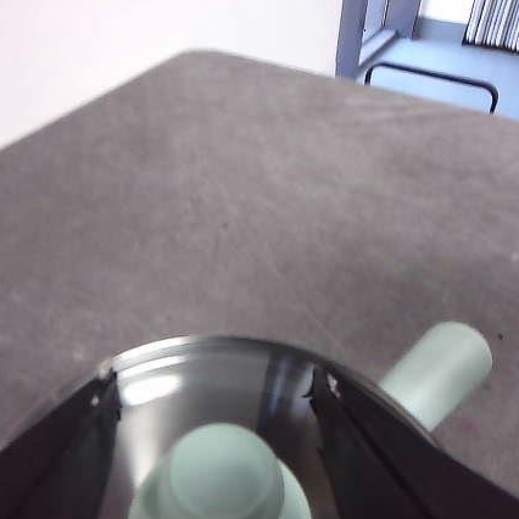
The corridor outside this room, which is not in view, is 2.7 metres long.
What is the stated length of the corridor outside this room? The corridor is stated to be 2.7 metres long.
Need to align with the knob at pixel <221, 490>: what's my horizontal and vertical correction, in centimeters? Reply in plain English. Shift it 0.0cm to the left and 3.0cm down.
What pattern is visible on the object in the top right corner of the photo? Light and dark stripes
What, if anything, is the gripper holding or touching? The gripper does not appear to be holding anything, as gaps are visible between its jaws and the pale green knob.
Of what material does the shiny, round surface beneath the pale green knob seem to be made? It seems to be made of polished metal.
